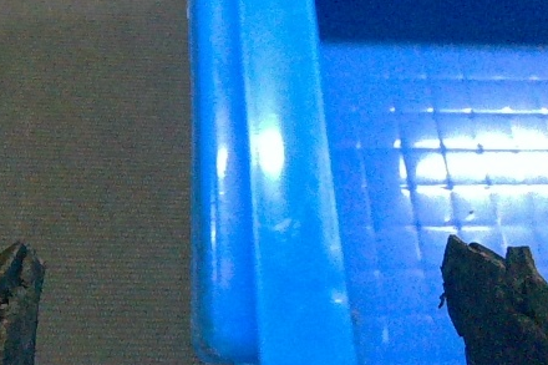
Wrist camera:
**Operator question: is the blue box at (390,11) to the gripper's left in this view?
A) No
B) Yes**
A)

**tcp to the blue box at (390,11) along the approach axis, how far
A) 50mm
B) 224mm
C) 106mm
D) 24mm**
B)

